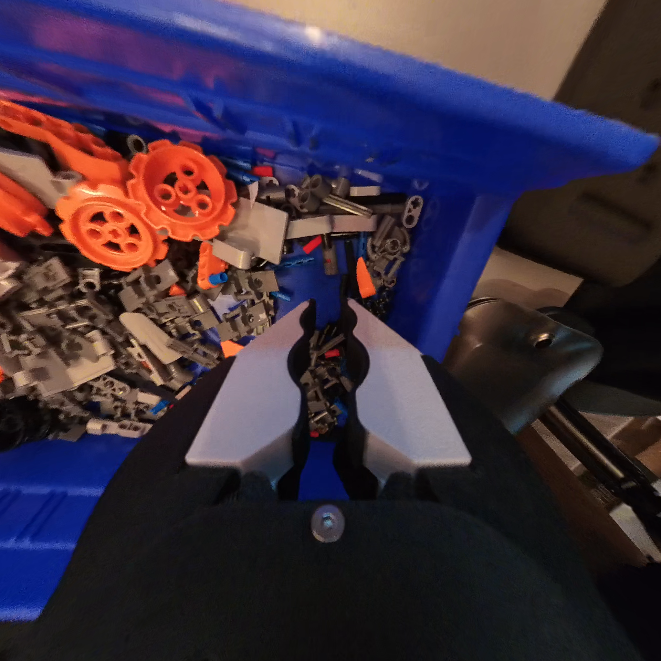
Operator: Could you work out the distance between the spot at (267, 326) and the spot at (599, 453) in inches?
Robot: 11.0 inches
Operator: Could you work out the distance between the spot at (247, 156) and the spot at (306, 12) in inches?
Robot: 2.4 inches
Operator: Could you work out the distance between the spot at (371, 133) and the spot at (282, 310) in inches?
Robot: 4.6 inches
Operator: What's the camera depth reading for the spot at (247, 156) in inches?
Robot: 4.8 inches
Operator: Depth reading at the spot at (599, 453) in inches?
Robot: 8.8 inches
